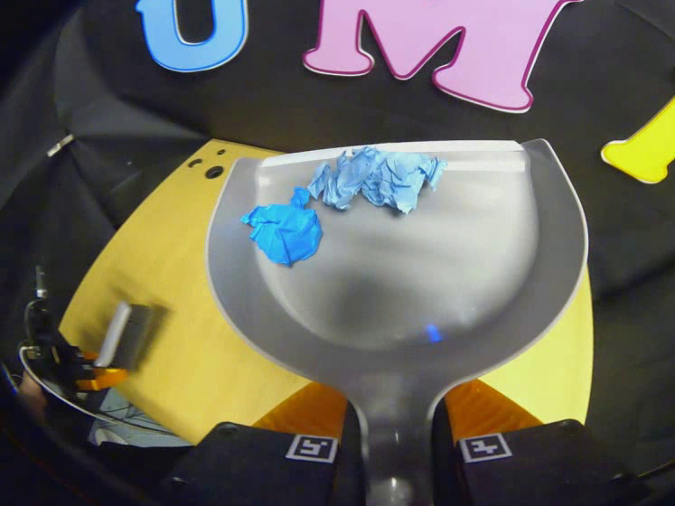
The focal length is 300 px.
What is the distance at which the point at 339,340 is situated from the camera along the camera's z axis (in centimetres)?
16.1

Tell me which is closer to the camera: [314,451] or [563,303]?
[314,451]

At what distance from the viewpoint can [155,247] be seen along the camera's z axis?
58.6 centimetres

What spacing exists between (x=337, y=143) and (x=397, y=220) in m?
0.438

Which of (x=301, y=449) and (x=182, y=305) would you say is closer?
(x=301, y=449)

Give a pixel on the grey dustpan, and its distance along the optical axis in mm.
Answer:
(399, 304), 164 mm

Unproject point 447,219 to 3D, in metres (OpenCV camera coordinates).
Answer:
(0.068, -0.024, 0.169)

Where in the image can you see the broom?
[124, 335]

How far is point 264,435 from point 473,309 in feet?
0.423

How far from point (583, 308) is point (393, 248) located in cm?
52.1

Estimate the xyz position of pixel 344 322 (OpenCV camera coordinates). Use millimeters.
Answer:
(3, 46, 167)

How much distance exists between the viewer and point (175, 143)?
744 millimetres

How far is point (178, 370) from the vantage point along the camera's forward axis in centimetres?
42.5

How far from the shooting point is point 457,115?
369 millimetres

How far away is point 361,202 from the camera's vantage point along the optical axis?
18.9 centimetres

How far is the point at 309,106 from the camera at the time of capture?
47.6cm

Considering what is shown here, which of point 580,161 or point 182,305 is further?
point 182,305

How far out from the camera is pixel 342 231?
0.619 ft

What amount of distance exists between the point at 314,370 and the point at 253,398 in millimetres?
359
